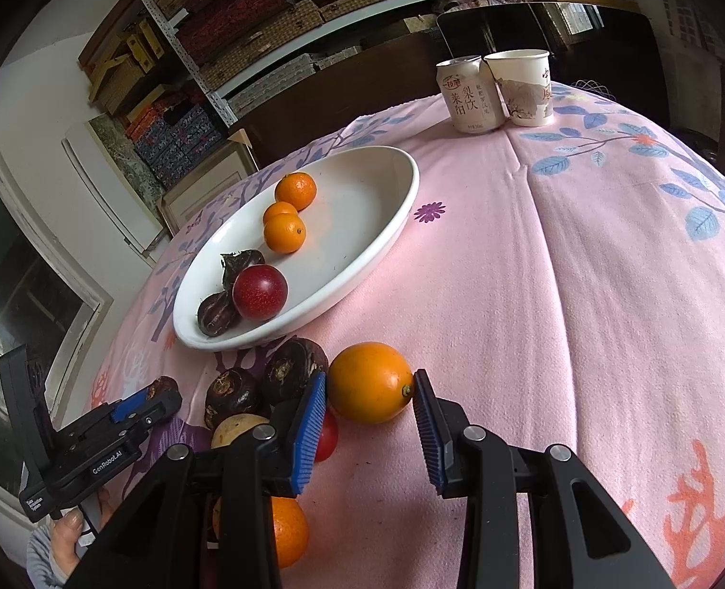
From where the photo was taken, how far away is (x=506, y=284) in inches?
5.73

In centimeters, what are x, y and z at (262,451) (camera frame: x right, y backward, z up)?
(-2.8, -6.8, -4.2)

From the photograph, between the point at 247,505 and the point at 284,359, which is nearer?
the point at 247,505

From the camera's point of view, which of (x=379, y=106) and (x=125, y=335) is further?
(x=379, y=106)

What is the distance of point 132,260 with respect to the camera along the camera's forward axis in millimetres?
1121

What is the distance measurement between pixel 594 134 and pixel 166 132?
1.64m

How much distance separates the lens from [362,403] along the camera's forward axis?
0.358ft

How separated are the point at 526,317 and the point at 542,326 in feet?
0.03

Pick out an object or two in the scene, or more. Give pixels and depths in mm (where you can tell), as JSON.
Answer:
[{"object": "paper cup", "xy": [523, 87], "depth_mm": 209}, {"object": "drink can", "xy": [468, 94], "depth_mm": 246}, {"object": "orange fruit", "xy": [370, 381], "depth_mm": 110}, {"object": "plate", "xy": [369, 231]}]

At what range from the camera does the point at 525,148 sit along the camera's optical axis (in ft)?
0.71

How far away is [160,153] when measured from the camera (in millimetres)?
1148

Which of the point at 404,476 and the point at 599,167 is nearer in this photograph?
the point at 404,476

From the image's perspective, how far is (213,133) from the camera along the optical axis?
1.10m

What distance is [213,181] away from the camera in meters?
1.13

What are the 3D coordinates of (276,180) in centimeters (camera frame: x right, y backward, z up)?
(-14.7, -46.1, 19.5)

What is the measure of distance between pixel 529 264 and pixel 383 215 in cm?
12.1

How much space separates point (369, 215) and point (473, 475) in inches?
8.45

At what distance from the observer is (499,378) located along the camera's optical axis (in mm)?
117
